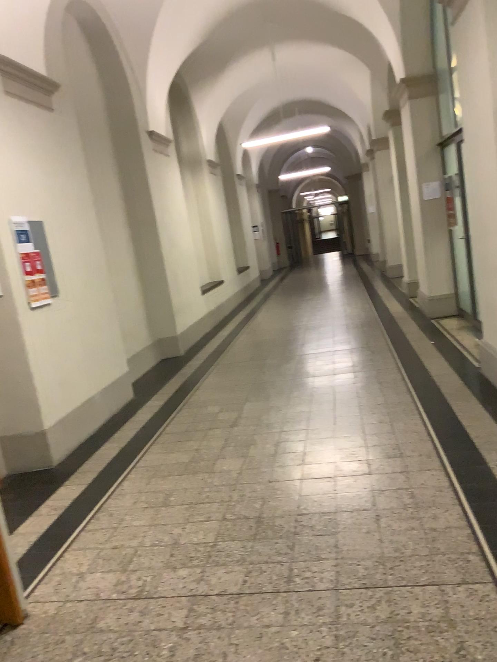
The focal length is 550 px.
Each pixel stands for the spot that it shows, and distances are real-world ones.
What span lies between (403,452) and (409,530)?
87cm

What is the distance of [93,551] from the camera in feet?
9.25

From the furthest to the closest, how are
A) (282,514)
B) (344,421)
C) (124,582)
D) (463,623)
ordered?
(344,421) → (282,514) → (124,582) → (463,623)

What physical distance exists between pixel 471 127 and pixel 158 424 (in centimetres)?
347

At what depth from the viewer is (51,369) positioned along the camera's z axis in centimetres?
423

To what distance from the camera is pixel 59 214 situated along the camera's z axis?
4574 mm

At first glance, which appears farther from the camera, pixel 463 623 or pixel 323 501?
pixel 323 501

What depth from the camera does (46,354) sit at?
13.7 ft

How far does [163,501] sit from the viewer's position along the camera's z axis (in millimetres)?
3248

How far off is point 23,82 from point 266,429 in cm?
325

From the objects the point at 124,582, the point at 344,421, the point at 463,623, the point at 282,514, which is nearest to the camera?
the point at 463,623

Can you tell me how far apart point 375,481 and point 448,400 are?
1082 millimetres

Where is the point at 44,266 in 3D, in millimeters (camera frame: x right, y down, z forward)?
(-1563, -442, 4223)

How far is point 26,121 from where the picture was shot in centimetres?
419

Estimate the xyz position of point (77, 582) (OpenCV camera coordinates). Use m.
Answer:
(-0.79, 1.21, 2.57)

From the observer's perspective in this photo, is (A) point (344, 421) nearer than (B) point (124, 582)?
No

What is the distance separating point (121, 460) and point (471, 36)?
391cm

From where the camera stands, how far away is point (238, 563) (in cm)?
251

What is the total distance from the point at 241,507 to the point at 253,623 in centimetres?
94

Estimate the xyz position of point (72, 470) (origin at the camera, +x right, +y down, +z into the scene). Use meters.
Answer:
(-1.26, 1.06, 3.97)

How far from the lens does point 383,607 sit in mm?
2086

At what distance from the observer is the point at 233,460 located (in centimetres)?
370
